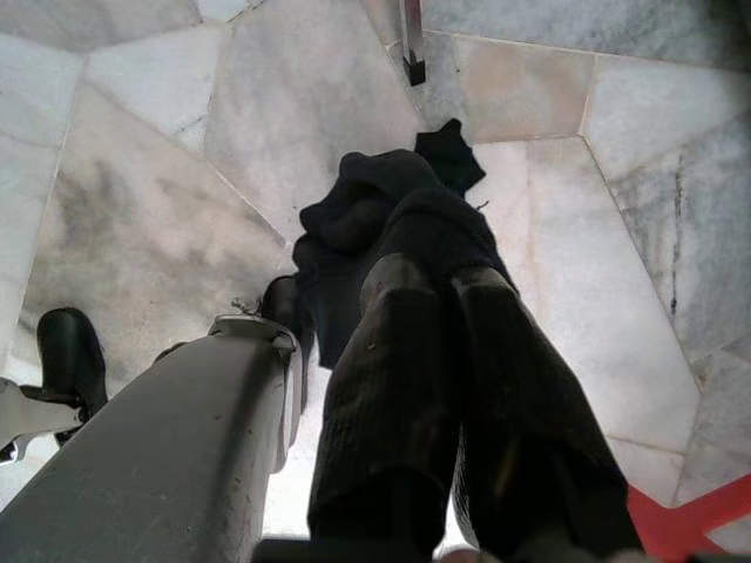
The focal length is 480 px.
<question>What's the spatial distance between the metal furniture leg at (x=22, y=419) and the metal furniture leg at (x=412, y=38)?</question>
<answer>~61.2 cm</answer>
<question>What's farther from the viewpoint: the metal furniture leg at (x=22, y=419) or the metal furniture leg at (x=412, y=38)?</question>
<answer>The metal furniture leg at (x=412, y=38)</answer>
